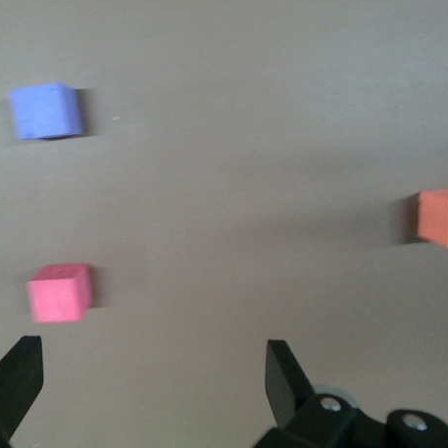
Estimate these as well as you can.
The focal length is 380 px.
gap fingertips the purple-blue cube at x=45, y=110 = 36.6 cm
the pinkish-red cube at x=59, y=290 z-depth = 49.0 cm
L/R of the pinkish-red cube at x=59, y=290 w.r.t. gripper = left
